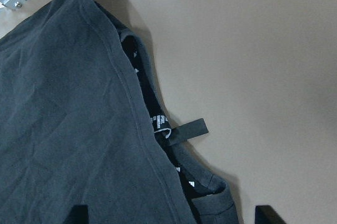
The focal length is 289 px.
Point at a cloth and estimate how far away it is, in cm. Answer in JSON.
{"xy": [42, 115], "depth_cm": 38.7}
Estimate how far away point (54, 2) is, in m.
0.408
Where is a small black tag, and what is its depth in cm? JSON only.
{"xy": [188, 130], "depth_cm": 28.4}
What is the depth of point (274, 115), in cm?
25.0
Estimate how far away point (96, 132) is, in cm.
33.7
